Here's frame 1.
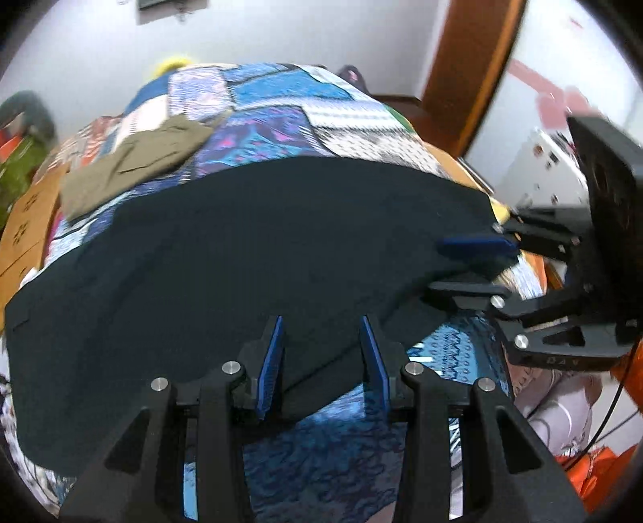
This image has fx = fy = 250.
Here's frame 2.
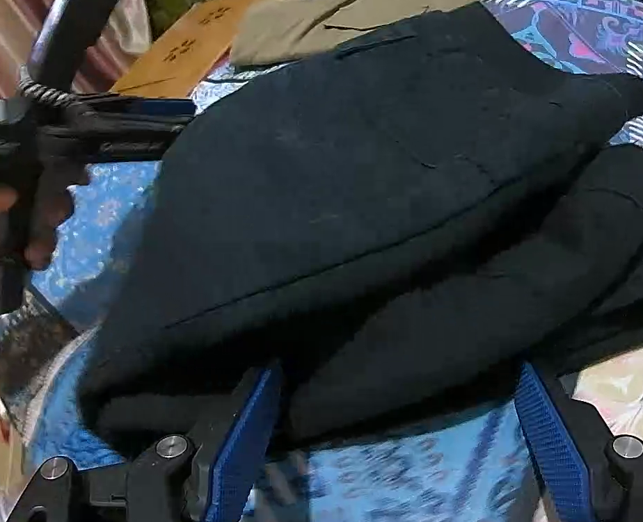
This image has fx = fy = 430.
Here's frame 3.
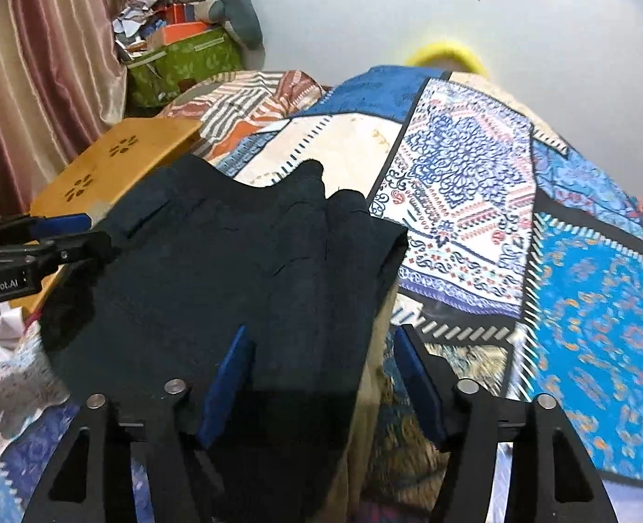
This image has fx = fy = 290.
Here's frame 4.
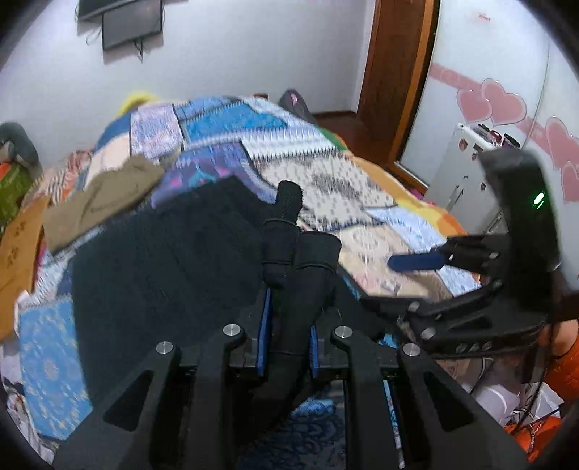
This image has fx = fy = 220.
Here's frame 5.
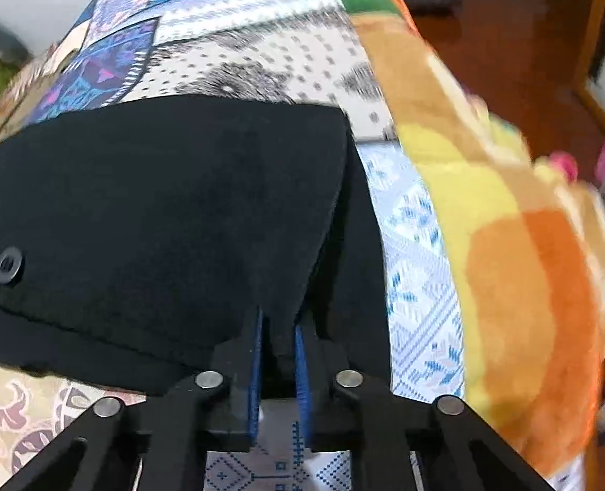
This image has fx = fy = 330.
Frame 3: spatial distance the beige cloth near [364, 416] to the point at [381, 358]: 4 centimeters
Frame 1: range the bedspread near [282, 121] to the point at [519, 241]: 39 centimeters
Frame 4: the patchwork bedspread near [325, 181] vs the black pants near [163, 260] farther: the patchwork bedspread
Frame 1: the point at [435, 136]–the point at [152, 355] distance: 214 centimeters
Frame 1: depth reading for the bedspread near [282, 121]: 38 centimeters
